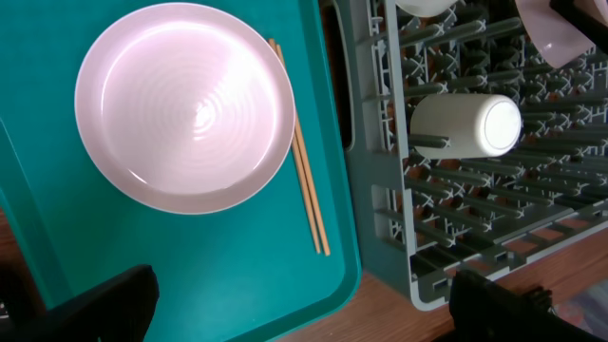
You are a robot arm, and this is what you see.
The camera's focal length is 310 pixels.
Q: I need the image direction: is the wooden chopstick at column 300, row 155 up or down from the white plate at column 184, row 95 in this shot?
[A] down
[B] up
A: [A] down
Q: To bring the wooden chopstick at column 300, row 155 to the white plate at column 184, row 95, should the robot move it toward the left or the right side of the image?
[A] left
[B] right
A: [A] left
